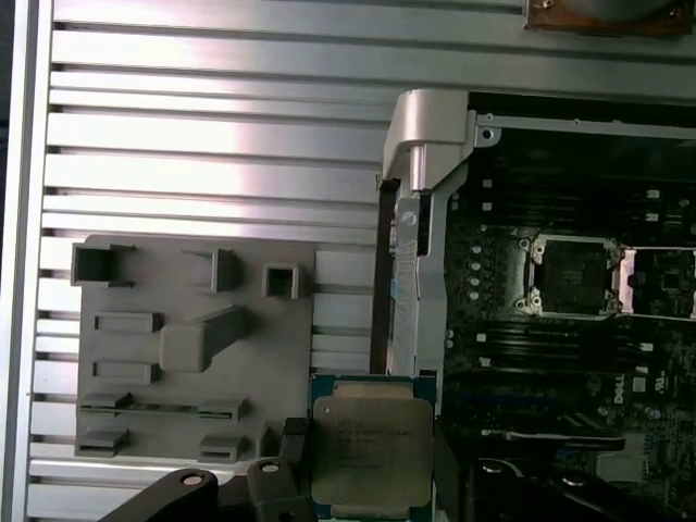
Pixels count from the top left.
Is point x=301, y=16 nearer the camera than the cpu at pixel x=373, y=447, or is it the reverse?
The cpu at pixel x=373, y=447 is nearer.
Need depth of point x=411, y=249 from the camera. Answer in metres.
That's 0.279 metres.
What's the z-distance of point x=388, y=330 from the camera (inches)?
I'd estimate 15.5 inches.
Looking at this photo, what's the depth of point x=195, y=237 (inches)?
Roughly 16.3 inches from the viewpoint.
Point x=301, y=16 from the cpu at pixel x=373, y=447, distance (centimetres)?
Best guess: 40.7 centimetres.
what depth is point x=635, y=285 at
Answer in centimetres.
About 38.8 centimetres.
